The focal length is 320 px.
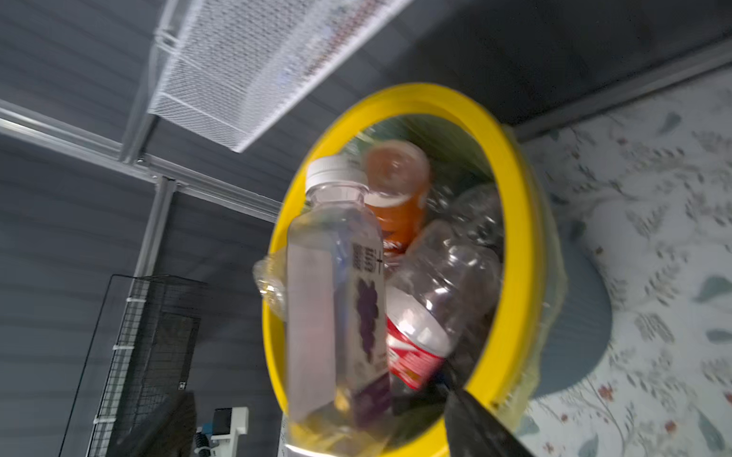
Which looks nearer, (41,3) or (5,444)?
(41,3)

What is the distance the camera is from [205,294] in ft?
2.401

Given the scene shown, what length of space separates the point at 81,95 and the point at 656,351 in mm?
840

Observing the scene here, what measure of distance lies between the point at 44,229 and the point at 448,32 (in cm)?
76.0

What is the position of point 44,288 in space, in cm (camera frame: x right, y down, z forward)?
(-60.8, 10.8, 52.5)

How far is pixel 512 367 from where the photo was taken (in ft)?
0.518

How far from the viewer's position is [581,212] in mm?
429

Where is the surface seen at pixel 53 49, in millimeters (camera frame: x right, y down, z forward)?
(-444, -240, 393)

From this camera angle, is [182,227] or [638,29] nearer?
[638,29]

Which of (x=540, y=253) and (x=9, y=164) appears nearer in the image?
(x=540, y=253)

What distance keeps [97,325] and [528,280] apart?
0.755 m

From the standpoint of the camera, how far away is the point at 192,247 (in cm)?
72.4

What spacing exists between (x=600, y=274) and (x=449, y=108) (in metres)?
0.301

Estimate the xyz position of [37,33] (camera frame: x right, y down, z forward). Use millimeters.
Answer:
(-443, -247, 370)

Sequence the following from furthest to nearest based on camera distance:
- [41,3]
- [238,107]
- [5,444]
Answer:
[5,444]
[41,3]
[238,107]

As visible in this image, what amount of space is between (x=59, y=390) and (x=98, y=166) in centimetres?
42.0

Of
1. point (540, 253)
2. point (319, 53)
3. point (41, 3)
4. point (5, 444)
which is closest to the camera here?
point (540, 253)

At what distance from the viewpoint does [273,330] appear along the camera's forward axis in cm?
31.7

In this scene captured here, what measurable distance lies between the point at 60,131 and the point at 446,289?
768 millimetres

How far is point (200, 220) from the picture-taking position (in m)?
0.746

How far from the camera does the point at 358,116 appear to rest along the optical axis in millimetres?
296

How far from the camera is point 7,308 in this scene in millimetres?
487

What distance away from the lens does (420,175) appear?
0.259 meters
